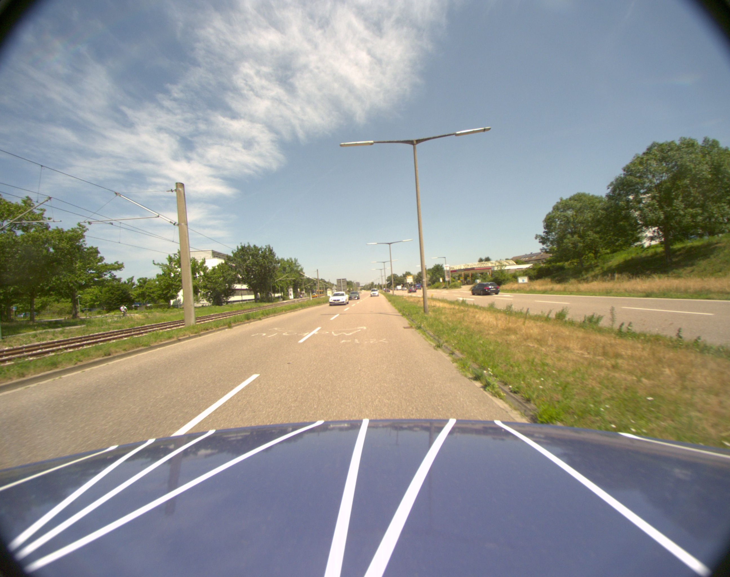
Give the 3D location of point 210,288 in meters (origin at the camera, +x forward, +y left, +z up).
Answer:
(51.02, 31.08, 0.63)

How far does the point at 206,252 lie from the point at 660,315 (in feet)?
259

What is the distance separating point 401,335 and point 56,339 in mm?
18542

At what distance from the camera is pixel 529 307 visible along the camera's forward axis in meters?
15.0

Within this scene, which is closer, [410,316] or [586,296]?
[410,316]

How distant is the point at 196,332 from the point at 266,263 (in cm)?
4773

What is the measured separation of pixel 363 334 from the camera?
31.0 ft

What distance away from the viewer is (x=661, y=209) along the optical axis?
22601 millimetres

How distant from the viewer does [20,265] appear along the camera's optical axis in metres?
19.7

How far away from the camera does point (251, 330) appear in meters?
11.2

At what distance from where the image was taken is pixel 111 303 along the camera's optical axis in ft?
191

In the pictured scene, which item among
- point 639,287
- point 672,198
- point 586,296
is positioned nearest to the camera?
point 639,287

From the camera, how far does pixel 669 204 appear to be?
74.4ft

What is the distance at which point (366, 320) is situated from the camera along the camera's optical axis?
44.8 feet

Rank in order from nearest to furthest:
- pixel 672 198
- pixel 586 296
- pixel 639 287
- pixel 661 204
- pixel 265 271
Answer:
pixel 639 287 < pixel 586 296 < pixel 672 198 < pixel 661 204 < pixel 265 271

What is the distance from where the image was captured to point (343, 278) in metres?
63.1

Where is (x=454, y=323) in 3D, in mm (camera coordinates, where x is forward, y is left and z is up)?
(10216, -3493, -1266)

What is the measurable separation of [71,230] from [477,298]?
122ft

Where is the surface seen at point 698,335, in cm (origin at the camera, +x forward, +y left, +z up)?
(650, -843, -112)

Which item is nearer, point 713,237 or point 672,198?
point 672,198

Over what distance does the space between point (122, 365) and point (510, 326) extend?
35.2 ft

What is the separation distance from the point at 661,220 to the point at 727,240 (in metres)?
6.06

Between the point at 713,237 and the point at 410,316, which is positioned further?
the point at 713,237
